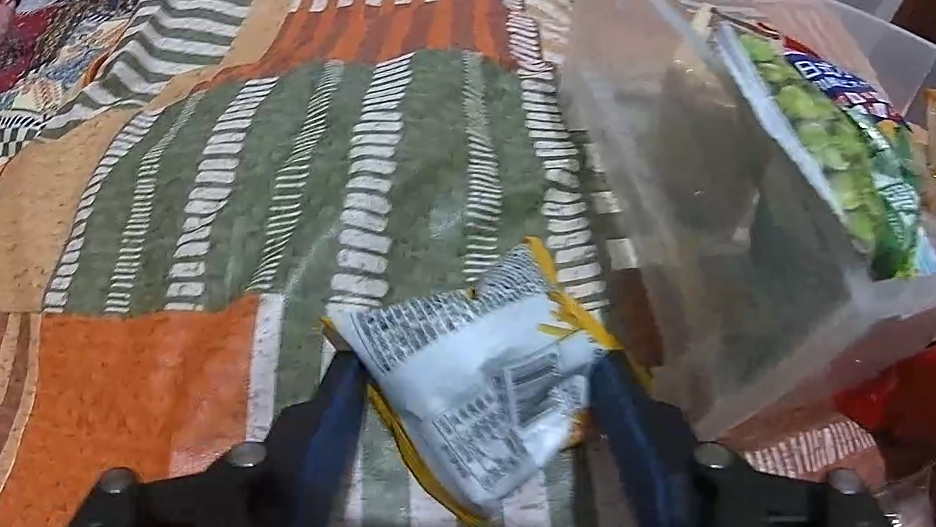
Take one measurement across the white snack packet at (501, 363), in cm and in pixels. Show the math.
Physical span: about 6.1 cm
Edges: (389, 427), (591, 314)
Span in pixels = sqrt((591 - 389)^2 + (427 - 314)^2) = 231 px
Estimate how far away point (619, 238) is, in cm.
15.7
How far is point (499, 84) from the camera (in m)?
0.201
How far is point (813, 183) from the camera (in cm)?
6.3
